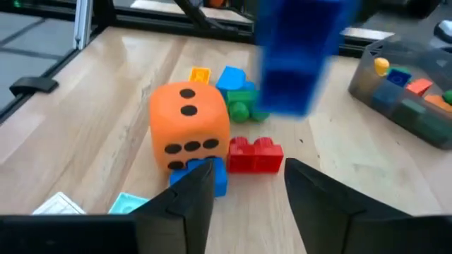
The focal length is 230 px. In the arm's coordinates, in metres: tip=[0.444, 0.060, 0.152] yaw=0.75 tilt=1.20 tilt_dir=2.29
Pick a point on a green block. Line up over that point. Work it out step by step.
Green block: at (408, 110)
Where the gripper would land: below the image
Gap right in the image ≈ 0.278 m
Gap up in the image ≈ 0.208 m
Image right, in the arm's axes = (cos(yaw), sin(yaw)) = (cos(0.75), sin(0.75)) = (0.732, 0.682)
Image up, in the arm's axes = (-sin(yaw), cos(yaw)) = (-0.682, 0.732)
Move = gap right · image right + gap up · image up = 0.278 · (0.732, 0.682) + 0.208 · (-0.682, 0.732) = (0.062, 0.342) m
Target = tip + move = (0.444, 0.060) + (0.062, 0.342) = (0.506, 0.402) m
Distance to move = √(0.062² + 0.342²) = 0.348 m
Lined up to begin with (within 0.02 m)? 0.348 ≥ 0.02, so no
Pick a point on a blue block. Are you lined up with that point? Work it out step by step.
Blue block: at (300, 25)
Where the gripper would land: below the image
Gap right in the image ≈ 0.022 m
Gap up in the image ≈ 0.045 m
Image right, in the arm's axes = (cos(yaw), sin(yaw)) = (cos(0.75), sin(0.75)) = (0.732, 0.682)
Image up, in the arm's axes = (-sin(yaw), cos(yaw)) = (-0.682, 0.732)
Move = gap right · image right + gap up · image up = 0.022 · (0.732, 0.682) + 0.045 · (-0.682, 0.732) = (-0.015, 0.048) m
Target = tip + move = (0.444, 0.060) + (-0.015, 0.048) = (0.429, 0.108) m
Distance to move = √((-0.015)² + 0.048²) = 0.050 m
Lined up (within 0.02 m)? 0.050 ≥ 0.02, so no
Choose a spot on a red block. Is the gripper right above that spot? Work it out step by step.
Red block: at (256, 158)
Where the gripper would land: below the image
Gap right in the image ≈ 0.032 m
Gap up in the image ≈ 0.104 m
Image right, in the arm's axes = (cos(yaw), sin(yaw)) = (cos(0.75), sin(0.75)) = (0.732, 0.682)
Image up, in the arm's axes = (-sin(yaw), cos(yaw)) = (-0.682, 0.732)
Move = gap right · image right + gap up · image up = 0.032 · (0.732, 0.682) + 0.104 · (-0.682, 0.732) = (-0.048, 0.098) m
Target = tip + move = (0.444, 0.060) + (-0.048, 0.098) = (0.396, 0.158) m
Distance to move = √((-0.048)² + 0.098²) = 0.109 m
Lined up (within 0.02 m)? 0.109 ≥ 0.02, so no
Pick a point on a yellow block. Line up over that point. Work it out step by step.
Yellow block: at (200, 75)
Where the gripper would land: below the image
Gap right in the image ≈ -0.047 m
Gap up in the image ≈ 0.269 m
Image right, in the arm's axes = (cos(yaw), sin(yaw)) = (cos(0.75), sin(0.75)) = (0.732, 0.682)
Image up, in the arm's axes = (-sin(yaw), cos(yaw)) = (-0.682, 0.732)
Move = gap right · image right + gap up · image up = -0.047 · (0.732, 0.682) + 0.269 · (-0.682, 0.732) = (-0.218, 0.165) m
Target = tip + move = (0.444, 0.060) + (-0.218, 0.165) = (0.226, 0.225) m
Distance to move = √((-0.218)² + 0.165²) = 0.273 m
Lined up to begin with (within 0.02 m)? 0.273 ≥ 0.02, so no
